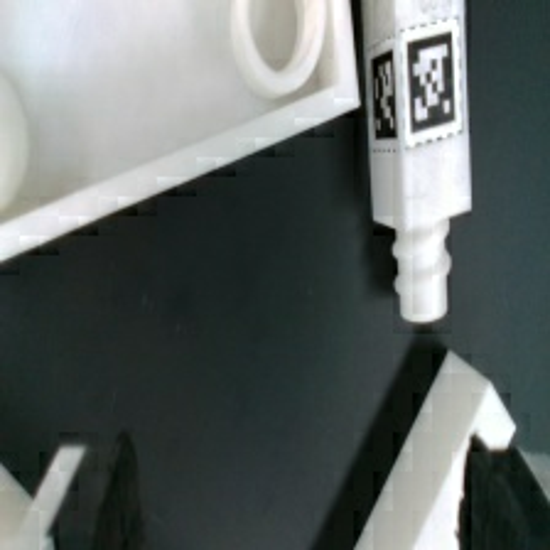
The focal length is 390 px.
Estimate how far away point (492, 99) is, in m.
0.194
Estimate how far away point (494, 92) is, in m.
0.194
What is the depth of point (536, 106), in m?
0.200
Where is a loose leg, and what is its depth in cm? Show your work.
Pixel: (413, 148)
Edge pixels: (369, 162), (469, 159)
Apparent size = √((469 − 369)² + (162 − 159)²) = 100 px
Actual size ≈ 4.1 cm
Distance = focal length × actual size ÷ apparent size = 390 × 4.1 ÷ 100 = 16.0 cm
